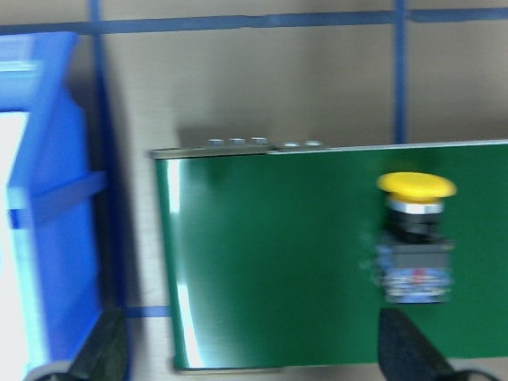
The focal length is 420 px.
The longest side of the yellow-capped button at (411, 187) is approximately 50 millimeters.
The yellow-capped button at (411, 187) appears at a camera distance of 258 millimeters.
